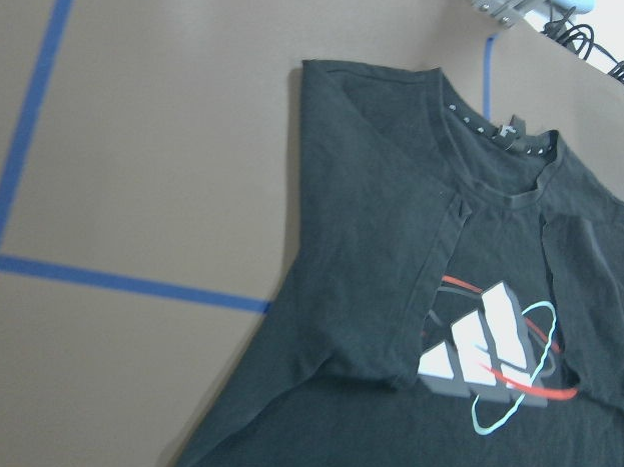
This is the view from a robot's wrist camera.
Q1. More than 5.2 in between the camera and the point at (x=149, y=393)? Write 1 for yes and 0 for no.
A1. 1

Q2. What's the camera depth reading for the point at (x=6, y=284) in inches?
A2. 10.5

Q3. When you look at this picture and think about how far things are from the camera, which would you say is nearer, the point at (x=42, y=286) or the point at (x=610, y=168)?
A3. point at (x=42, y=286)

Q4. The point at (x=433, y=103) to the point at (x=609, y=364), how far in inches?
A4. 13.4

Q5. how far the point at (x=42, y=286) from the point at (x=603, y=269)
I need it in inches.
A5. 21.0

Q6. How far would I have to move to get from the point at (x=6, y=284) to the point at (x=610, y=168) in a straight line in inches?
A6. 26.1

